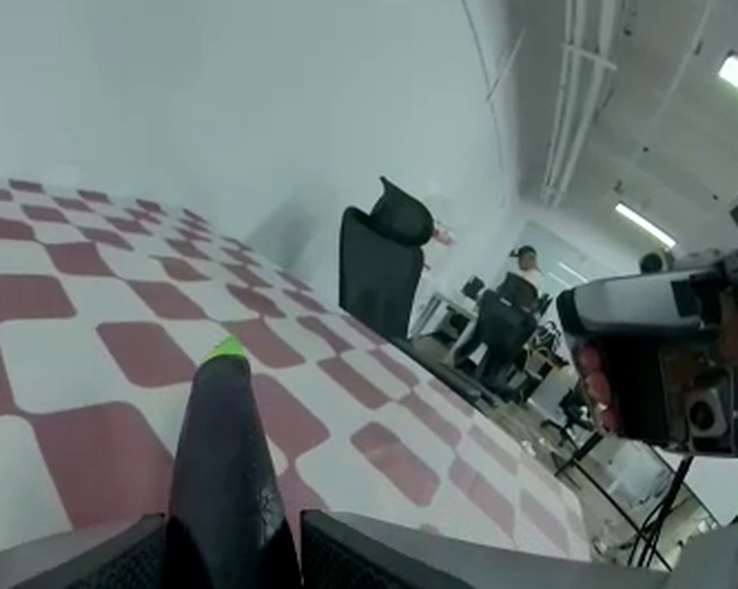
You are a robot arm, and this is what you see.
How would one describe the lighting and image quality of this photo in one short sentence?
The scene is lit by bright ceiling lights, and the image is somewhat soft and lacking in fine detail.
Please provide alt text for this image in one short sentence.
A tilted close-up view across a red-and-white checkered surface, with black office chairs and a person in the background.
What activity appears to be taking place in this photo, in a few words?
Holding a green-tipped object above a tablecloth.
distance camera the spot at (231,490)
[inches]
Close to 3.7 in.
